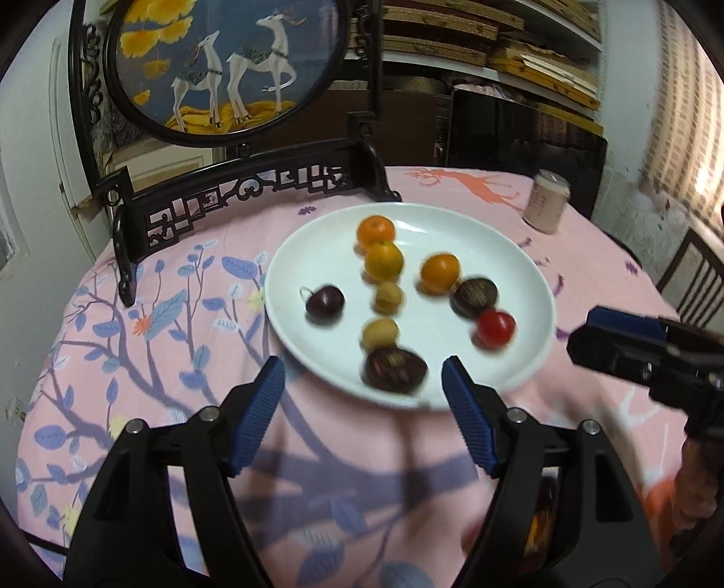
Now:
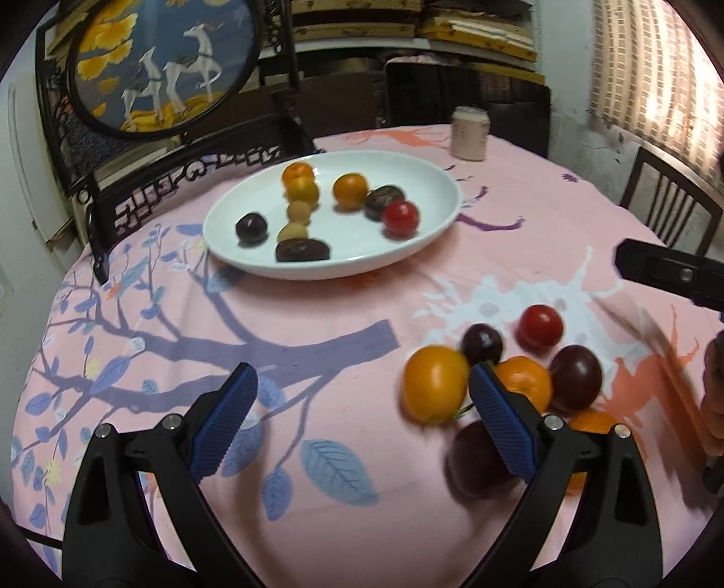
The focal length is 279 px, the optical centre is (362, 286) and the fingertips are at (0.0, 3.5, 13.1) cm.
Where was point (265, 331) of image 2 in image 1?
[343, 449]
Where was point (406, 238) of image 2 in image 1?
[498, 353]
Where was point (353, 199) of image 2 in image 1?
[441, 285]
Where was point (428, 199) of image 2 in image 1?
[520, 301]
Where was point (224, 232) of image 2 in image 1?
[288, 295]
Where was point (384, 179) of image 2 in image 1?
[474, 264]
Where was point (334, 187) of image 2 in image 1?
[424, 268]
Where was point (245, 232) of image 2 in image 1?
[318, 308]
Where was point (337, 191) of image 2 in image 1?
[426, 273]
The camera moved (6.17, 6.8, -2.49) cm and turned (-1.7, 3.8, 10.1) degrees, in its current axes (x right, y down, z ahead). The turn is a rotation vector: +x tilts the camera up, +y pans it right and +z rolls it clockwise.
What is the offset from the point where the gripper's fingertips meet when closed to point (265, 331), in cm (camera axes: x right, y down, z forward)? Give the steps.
Same point in image 1: (343, 449)
Lens distortion: too large to triangulate
Depth ≈ 18.0 cm
Right of the camera ≈ -6.5 cm
Down from the camera ≈ 3.1 cm
Offset = (right, down, depth) - fingertips = (-6.5, 3.1, 18.0) - (0.0, 3.5, 13.1) = (-6.5, -0.4, 4.9) cm
Between the fingers? no
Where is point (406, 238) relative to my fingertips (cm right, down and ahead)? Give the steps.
Same point in image 1: (498, 353)
Lens distortion: significant, but it mostly cancels in the depth
Corrected for the turn = (498, 353) rotated by (1.7, -3.8, -10.1) degrees = (484, 320)
Disparity in y = 320 - 238 = 82 px
Pixels from centre = 320 - 286 = 34 px
Depth = (focal length × move down - pixels from centre × move ahead) / disparity = (279 × 6.8 - 34 × (-2.49)) / 82 = (1897.2 - (-84.66)) / 82 = 1981.86 / 82 = 24.2 cm
Right of the camera ≈ 3.9 cm
Down from the camera ≈ -4.3 cm
Offset = (right, down, depth) - fingertips = (3.9, -4.3, 24.2) - (0.0, 3.5, 13.1) = (3.9, -7.8, 11.1) cm
Between the fingers? no
